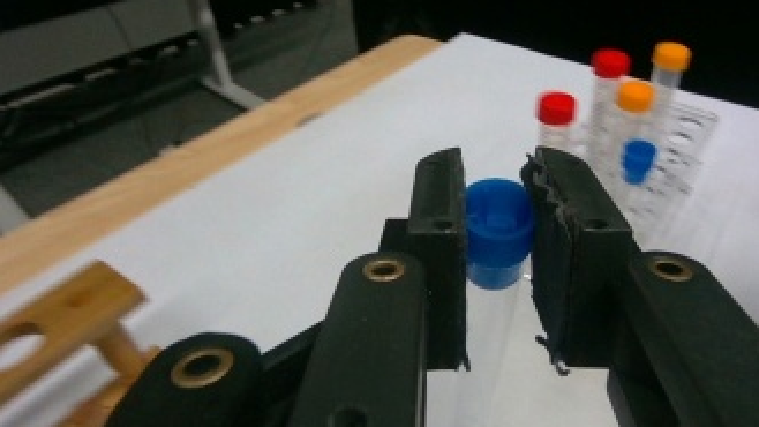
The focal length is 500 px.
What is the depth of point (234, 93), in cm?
172.0
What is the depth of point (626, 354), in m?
0.073
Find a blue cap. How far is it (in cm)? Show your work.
Location: (499, 204)
Endpoints: (499, 178), (499, 287)
Apparent size = 287 - 178 = 109 px
True size: about 2.1 cm
Depth = focal length * true size / apparent size = 500 * 2.1 / 109 = 9.6 cm
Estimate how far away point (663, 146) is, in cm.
33.6
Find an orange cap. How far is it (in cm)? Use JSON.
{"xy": [672, 54], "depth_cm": 33.2}
